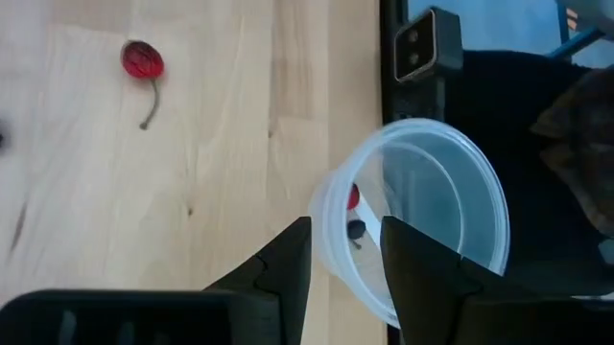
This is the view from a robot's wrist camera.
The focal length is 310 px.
nearer the camera, the cup near (x=422, y=216) or the thin olive stem near (x=155, y=88)	thin olive stem
less depth (point (x=470, y=266) vs point (x=191, y=57))	point (x=470, y=266)
point (x=550, y=243) compared to point (x=416, y=80), nearer	point (x=416, y=80)
range offset point (x=174, y=28) behind point (x=409, y=308) (cm)	13.8
range to point (x=167, y=100) (cm)	19.9
3D dist the thin olive stem near (x=155, y=88) to the cup near (x=422, y=216) (cm)	21.2
distance point (x=409, y=308) to point (x=191, y=57) (cm)	20.4
